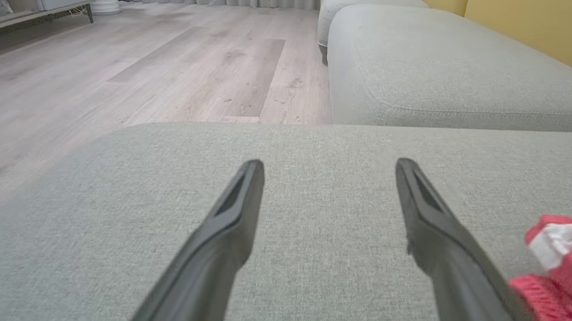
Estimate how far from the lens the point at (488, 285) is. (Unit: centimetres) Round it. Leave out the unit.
6
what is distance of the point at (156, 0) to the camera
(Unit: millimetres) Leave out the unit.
3501
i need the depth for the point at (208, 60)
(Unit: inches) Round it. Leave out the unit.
72
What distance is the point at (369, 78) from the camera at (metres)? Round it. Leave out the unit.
0.64
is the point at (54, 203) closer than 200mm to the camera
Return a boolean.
False
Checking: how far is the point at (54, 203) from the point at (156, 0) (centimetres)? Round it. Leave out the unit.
380
